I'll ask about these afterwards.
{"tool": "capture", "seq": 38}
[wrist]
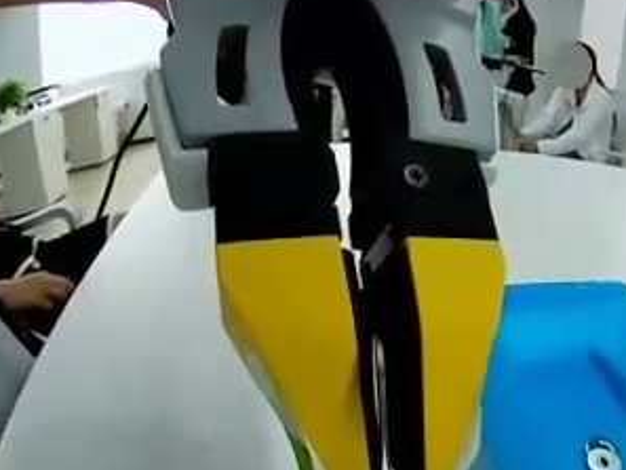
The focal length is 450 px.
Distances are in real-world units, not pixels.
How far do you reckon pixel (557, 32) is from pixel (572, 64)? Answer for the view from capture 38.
Just about 2.401 metres.

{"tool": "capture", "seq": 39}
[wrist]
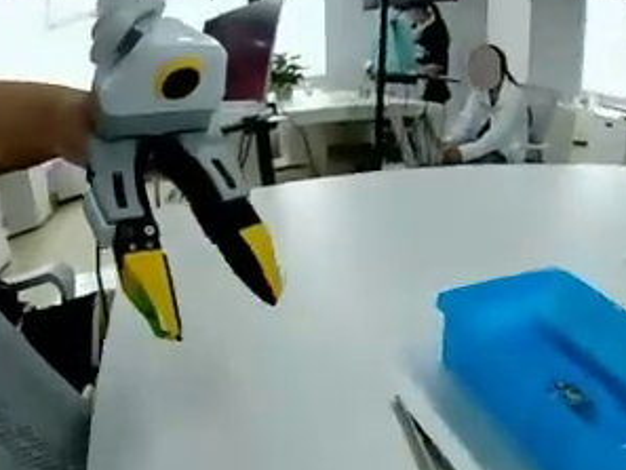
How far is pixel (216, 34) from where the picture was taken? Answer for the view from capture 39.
Somewhere near 0.951 metres.

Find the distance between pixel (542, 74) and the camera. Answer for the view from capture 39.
Roughly 3.751 metres from the viewpoint.

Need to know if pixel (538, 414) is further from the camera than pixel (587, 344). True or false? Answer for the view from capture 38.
False

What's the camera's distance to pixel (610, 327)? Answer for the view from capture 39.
Depth: 0.265 metres.

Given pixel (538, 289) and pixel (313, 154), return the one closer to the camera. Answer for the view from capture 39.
Pixel (538, 289) is closer to the camera.

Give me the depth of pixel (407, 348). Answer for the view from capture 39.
Roughly 0.320 metres.

